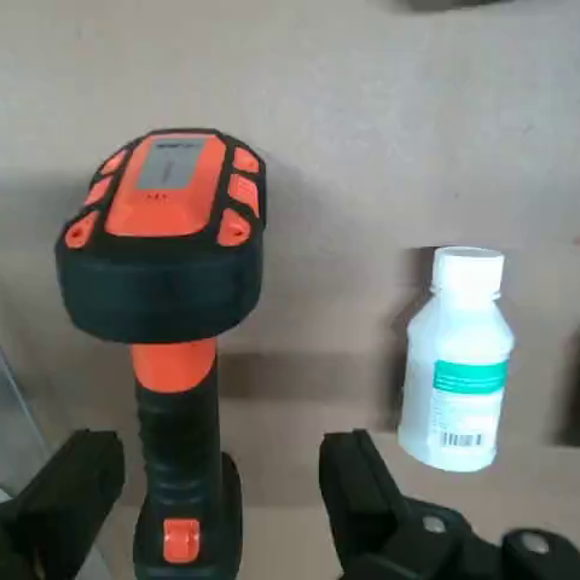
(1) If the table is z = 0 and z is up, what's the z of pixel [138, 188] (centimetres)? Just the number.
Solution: 6.4
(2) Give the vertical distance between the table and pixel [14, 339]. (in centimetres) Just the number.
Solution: 0.0
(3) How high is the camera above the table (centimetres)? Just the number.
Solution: 22.8
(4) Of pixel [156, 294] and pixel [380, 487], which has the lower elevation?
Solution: pixel [156, 294]
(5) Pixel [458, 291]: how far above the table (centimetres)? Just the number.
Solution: 3.0
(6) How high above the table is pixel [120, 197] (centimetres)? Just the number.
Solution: 6.7
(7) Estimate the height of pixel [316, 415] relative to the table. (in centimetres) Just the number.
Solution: 0.0
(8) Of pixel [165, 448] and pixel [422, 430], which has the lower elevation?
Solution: pixel [422, 430]
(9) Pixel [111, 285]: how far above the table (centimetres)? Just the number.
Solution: 9.6
